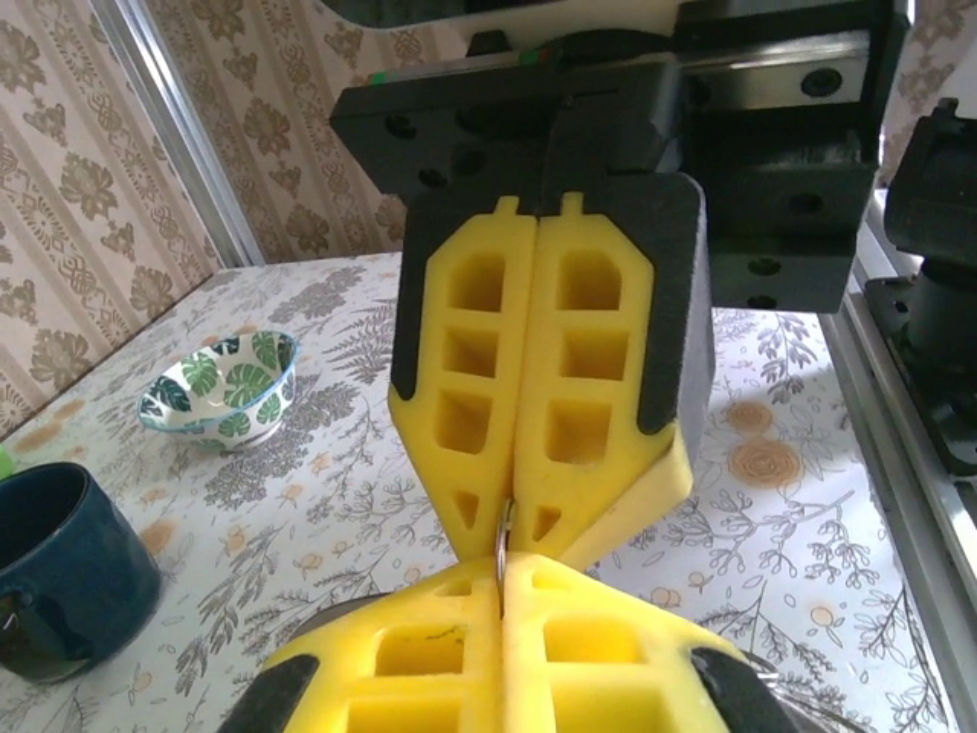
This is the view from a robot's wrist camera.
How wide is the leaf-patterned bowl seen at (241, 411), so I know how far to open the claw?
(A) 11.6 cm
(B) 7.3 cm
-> A
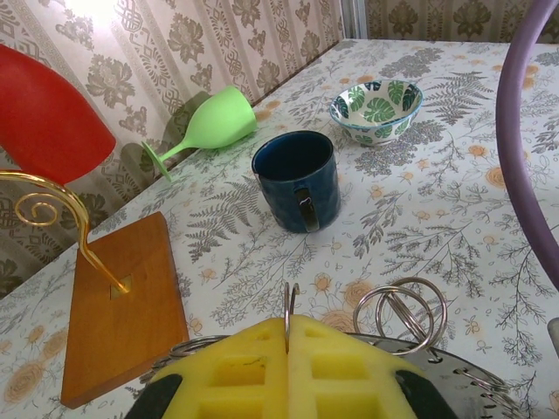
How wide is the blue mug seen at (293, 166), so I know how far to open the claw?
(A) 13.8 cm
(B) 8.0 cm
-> B
